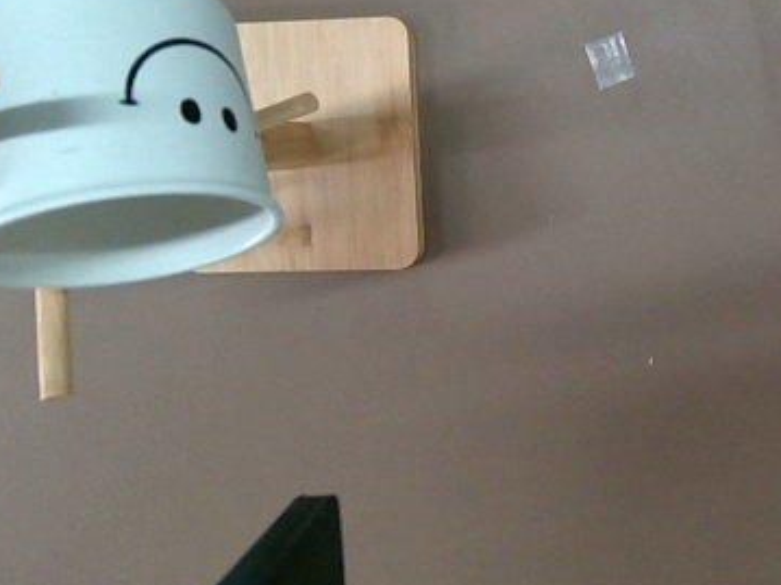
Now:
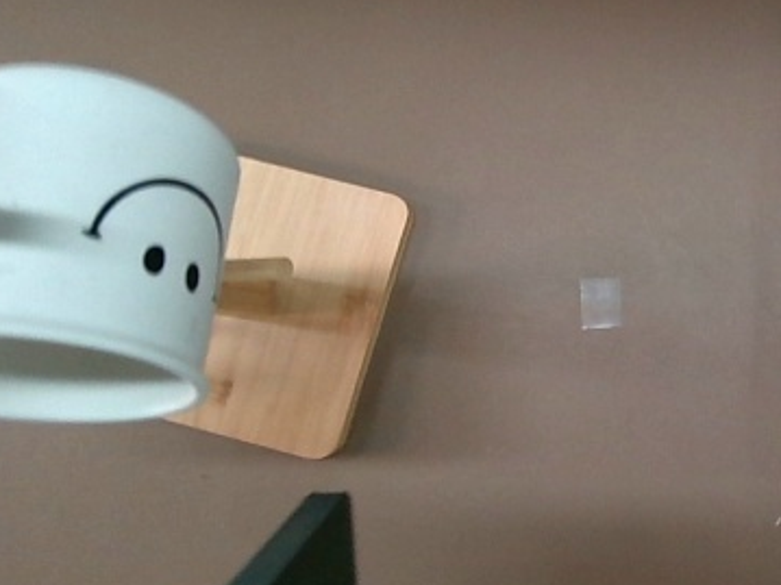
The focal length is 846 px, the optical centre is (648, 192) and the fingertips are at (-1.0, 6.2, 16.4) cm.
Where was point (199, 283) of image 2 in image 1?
[237, 124]
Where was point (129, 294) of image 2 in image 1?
[182, 144]
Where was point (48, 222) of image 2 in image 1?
[89, 102]
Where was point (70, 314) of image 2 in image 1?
[141, 170]
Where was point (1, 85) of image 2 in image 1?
out of view
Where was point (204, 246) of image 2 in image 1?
[228, 91]
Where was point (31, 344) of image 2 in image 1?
[122, 203]
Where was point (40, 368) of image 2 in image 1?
[144, 229]
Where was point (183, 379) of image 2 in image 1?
[260, 207]
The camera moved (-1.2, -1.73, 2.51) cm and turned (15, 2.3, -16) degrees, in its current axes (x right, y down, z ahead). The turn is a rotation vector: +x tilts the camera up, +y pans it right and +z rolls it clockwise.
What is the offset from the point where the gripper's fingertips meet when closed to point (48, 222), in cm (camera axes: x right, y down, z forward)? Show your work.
In image 1: (89, 102)
Lens distortion: too large to triangulate
Estimated depth ~ 22.5 cm
Right of the camera ~ -16.2 cm
Down from the camera ~ 0.8 cm
From the fingertips = (right, down, depth) - fingertips = (-16.2, 0.8, 22.5) - (-1.0, 6.2, 16.4) = (-15.2, -5.4, 6.1) cm
Between the fingers? no
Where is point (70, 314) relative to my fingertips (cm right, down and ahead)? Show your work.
In image 1: (141, 170)
Lens distortion: small
Without the rotation = (141, 170) rotated by (-15, -2.3, 16) degrees = (86, 244)
Parallax in y = 244 - 314 = -70 px
Pixels from centre = 244 - 192 = 52 px
Depth = (focal length * move down - pixels from centre * move ahead) / parallax = (846 * (-1.73) - 52 * 2.51) / (-70) = (-1463.58 - 130.52) / (-70) = -1594.1 / (-70) = 22.8 cm
Right of the camera ~ -15.8 cm
Down from the camera ~ 3.3 cm
From the fingertips = (right, down, depth) - fingertips = (-15.8, 3.3, 22.8) - (-1.0, 6.2, 16.4) = (-14.8, -2.9, 6.4) cm
Between the fingers? no
